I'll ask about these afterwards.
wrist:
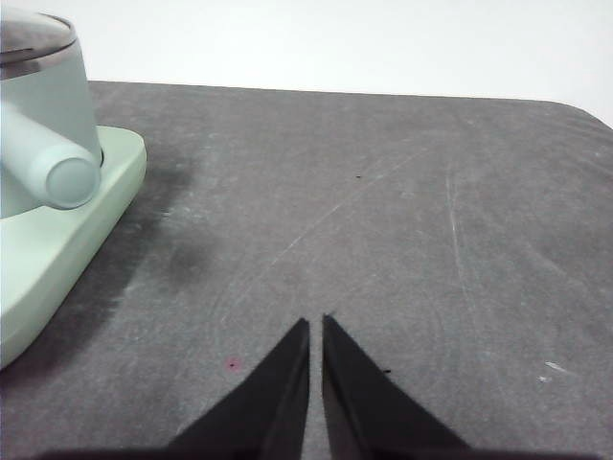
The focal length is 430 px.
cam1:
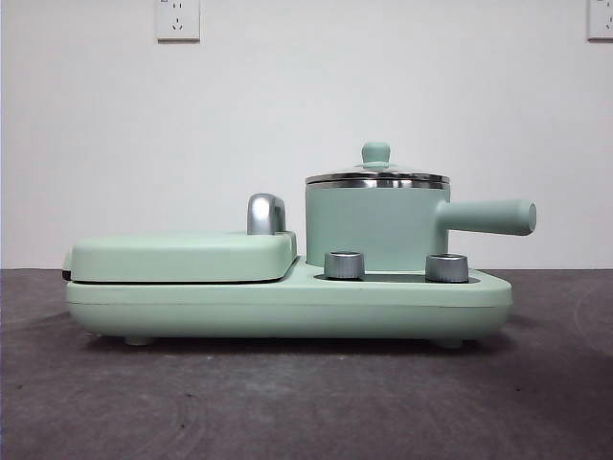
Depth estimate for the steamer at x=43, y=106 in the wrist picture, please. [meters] 0.255
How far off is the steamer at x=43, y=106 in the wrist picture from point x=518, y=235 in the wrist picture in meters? 0.368
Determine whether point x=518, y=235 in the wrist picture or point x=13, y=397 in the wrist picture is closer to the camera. point x=13, y=397 in the wrist picture
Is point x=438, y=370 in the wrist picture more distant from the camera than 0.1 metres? yes
